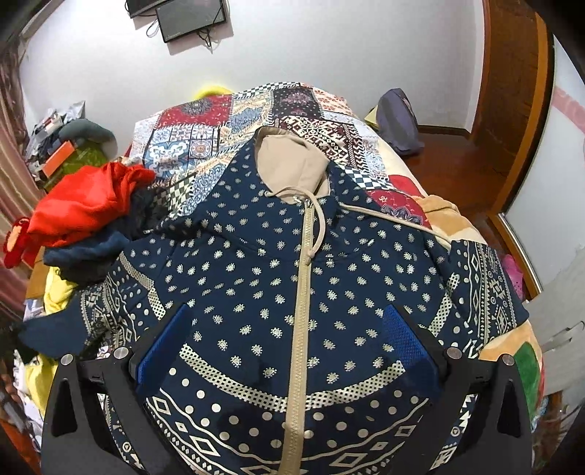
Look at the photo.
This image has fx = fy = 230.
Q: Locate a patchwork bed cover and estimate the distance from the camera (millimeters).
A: (x=205, y=124), 599 mm
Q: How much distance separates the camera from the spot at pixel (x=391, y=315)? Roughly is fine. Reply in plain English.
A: About 102 mm.
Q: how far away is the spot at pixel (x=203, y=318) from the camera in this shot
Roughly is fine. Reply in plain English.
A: About 224 mm from the camera.
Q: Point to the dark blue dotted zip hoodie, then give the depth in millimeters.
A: (x=263, y=263), 278 mm
